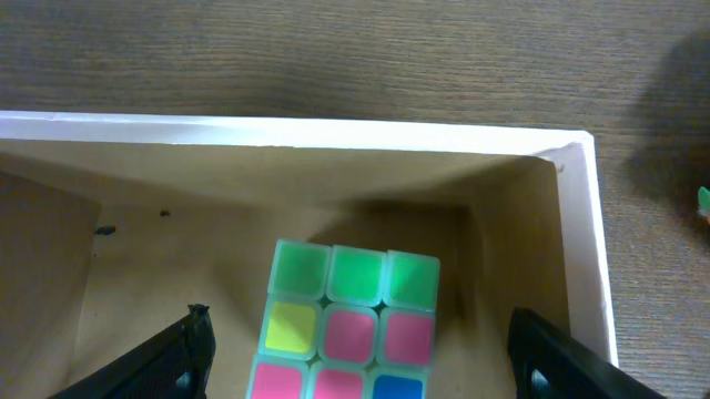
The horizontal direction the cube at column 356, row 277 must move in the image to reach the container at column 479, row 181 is right.
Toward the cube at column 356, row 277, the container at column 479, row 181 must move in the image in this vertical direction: down.
